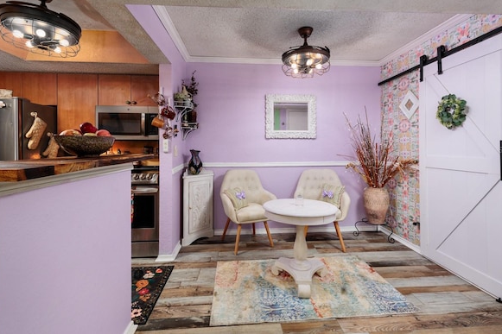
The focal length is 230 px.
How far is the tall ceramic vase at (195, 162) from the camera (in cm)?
310.9
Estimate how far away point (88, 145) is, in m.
1.167
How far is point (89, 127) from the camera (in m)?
1.245
